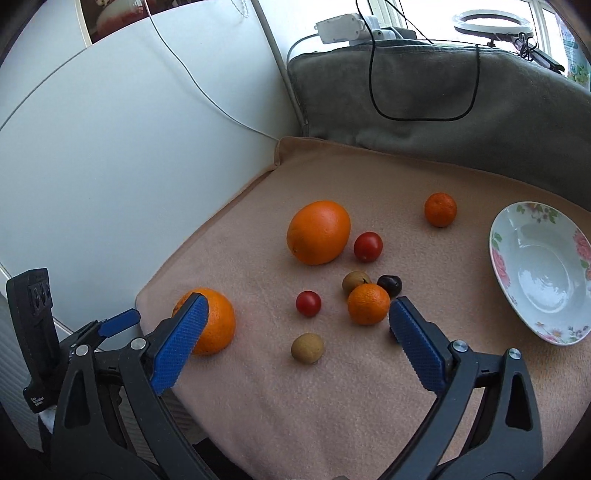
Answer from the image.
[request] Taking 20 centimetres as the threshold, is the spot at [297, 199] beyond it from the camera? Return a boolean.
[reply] true
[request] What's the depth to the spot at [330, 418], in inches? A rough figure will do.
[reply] 5 inches
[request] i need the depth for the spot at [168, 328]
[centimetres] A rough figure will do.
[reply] 8 centimetres
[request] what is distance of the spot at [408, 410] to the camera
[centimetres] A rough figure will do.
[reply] 12 centimetres
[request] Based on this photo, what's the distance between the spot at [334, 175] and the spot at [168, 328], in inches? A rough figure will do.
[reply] 13 inches
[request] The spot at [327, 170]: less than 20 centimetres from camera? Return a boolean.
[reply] false
